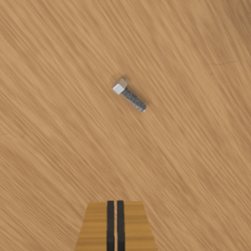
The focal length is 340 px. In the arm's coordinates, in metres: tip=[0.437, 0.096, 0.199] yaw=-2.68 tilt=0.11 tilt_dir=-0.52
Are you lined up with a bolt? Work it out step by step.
Bolt: at (128, 94)
Going straight down, the gripper lands at: (125, 71)
Error right in the picture ~ 0.002 m
Error up in the picture ~ -0.013 m
Picture right, in the arm's axes = (cos(yaw), sin(yaw)) = (cos(-2.68), sin(-2.68)) = (-0.895, -0.445)
Picture up, in the arm's axes = (-sin(yaw), cos(yaw)) = (0.445, -0.895)
Move = error right * picture right + error up * picture up = 0.002 * (-0.895, -0.445) + (-0.013) * (0.445, -0.895) = (-0.008, 0.011) m
New position = tip + move = (0.437, 0.096) + (-0.008, 0.011) = (0.429, 0.107) m
Distance to move = sqrt((-0.008)**2 + 0.011**2) = 0.014 m
Lined up (within 0.02 m)? 0.014 < 0.02, so yes
